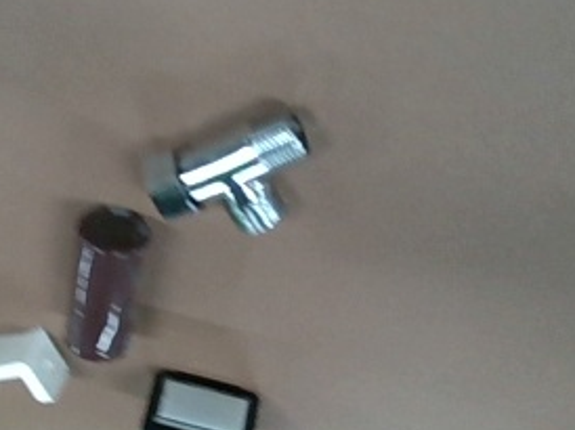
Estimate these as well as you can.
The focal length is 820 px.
### Suppose the gripper picks items starting from the bottom of the frame and working up. Which of the chrome fitting or the dark brown cylinder @ (105, 286) does it pick first?
the dark brown cylinder

### Which way would a fan aimed from the chrome fitting at the dark brown cylinder @ (105, 286) push the air, left or right as seen by the camera?
left

### Would moving the gripper rightward in the image take it from the chrome fitting toward the dark brown cylinder @ (105, 286)?
no

### Would a line sliding down from the top of the photo reach the dark brown cylinder @ (105, 286) before the chrome fitting?
no

